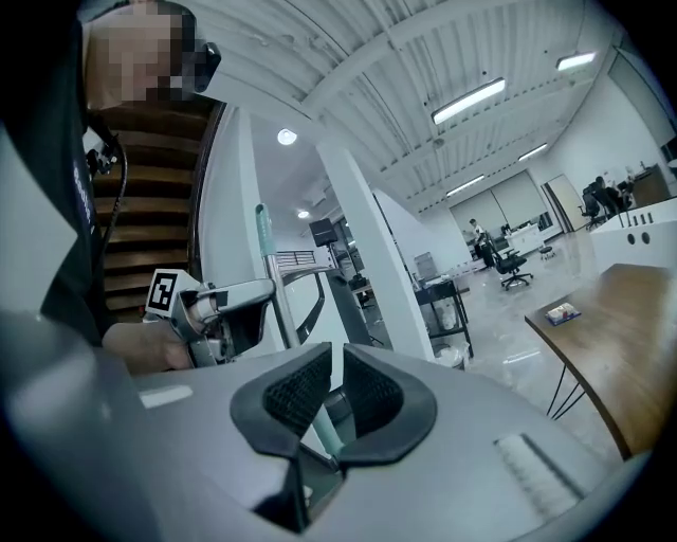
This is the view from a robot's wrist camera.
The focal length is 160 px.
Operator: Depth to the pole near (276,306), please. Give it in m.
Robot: About 0.20 m from the camera.
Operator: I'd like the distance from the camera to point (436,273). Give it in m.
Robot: 5.29 m from the camera.
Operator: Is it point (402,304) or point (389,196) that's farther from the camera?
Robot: Point (389,196) sits farther back.
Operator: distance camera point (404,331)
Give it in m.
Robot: I'd say 1.07 m.
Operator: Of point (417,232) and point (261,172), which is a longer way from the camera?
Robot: I'd go with point (417,232).
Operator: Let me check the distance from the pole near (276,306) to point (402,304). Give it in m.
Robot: 1.05 m or so.
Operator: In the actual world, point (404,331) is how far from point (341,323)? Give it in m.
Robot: About 0.47 m.
